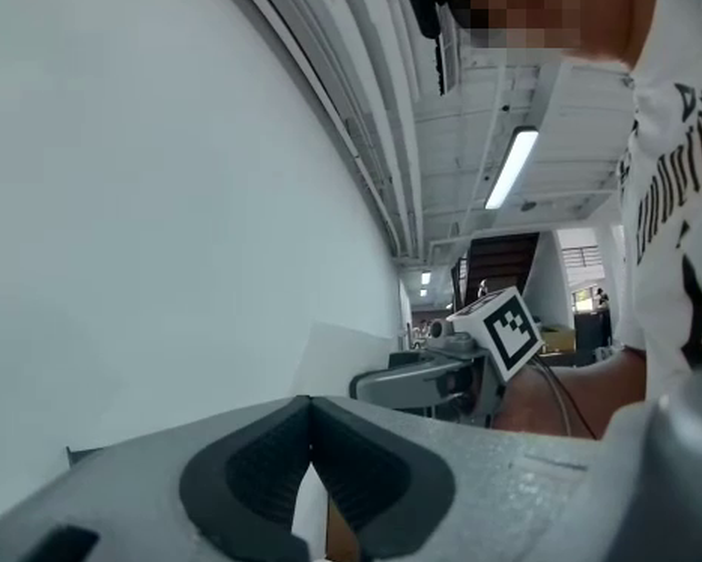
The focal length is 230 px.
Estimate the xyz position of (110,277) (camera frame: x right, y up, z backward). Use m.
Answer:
(-0.345, 0.009, -0.219)

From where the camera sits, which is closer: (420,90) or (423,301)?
(420,90)

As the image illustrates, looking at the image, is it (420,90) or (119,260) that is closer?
(119,260)

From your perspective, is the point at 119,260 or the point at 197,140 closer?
the point at 119,260

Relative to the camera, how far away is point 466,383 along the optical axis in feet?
0.615

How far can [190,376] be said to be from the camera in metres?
0.335

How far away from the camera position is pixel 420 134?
178.4 centimetres

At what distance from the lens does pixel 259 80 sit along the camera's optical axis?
628mm

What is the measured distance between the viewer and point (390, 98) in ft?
4.006

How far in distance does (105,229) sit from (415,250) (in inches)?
149.81

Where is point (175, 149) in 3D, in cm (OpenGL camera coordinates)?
(-34.1, 27.3, -33.5)

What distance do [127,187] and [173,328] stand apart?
10.20 inches

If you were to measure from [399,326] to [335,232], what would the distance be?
3014mm

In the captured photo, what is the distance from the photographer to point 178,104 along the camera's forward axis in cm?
32.9

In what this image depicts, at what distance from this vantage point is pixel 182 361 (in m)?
0.326

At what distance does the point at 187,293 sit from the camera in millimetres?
355

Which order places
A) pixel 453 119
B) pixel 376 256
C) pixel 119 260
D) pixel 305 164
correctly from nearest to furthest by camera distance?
1. pixel 119 260
2. pixel 305 164
3. pixel 453 119
4. pixel 376 256

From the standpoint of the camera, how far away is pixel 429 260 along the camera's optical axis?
14.805ft

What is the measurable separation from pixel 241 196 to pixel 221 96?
30.0 cm

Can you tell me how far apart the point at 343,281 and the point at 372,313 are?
76.7 centimetres

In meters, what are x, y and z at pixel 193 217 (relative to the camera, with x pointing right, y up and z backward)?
(-0.313, 0.134, -0.380)

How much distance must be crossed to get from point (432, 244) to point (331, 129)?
2.617m

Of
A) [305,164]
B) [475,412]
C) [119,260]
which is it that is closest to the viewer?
[475,412]
